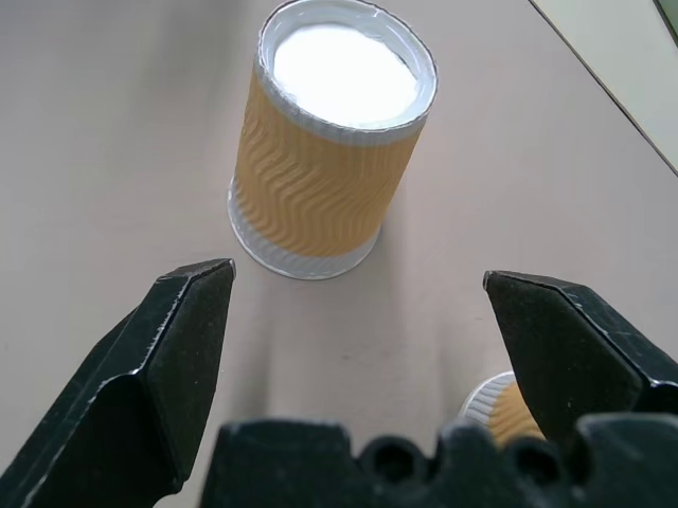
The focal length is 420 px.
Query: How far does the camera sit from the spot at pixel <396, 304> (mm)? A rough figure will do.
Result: 179 millimeters.
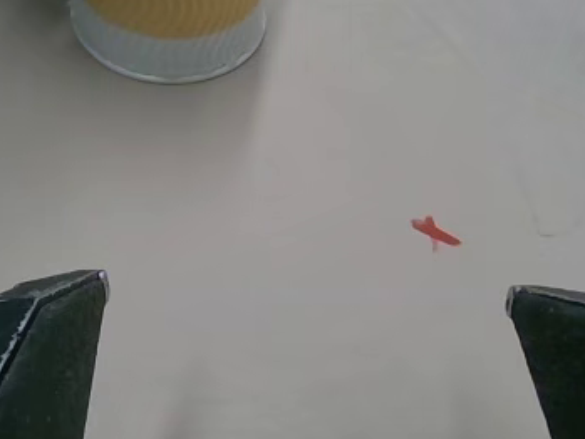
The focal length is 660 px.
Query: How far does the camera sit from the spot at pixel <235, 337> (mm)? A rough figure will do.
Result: 180 millimeters.
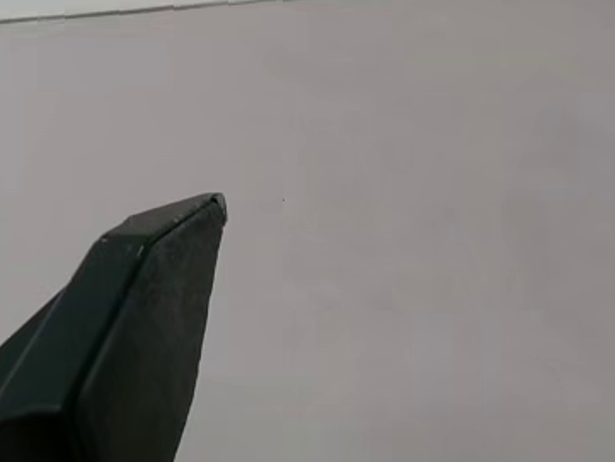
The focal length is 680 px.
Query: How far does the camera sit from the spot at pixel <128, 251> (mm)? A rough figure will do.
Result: 77 millimeters.
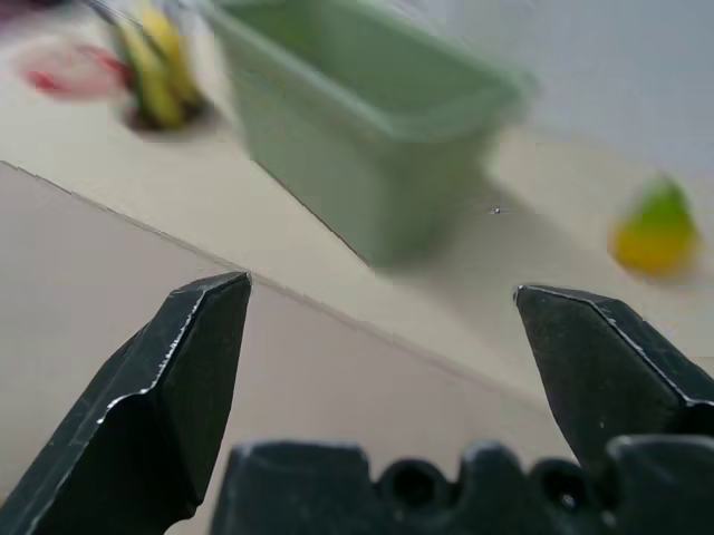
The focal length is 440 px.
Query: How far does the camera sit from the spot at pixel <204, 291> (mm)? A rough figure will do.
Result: 76 millimeters.
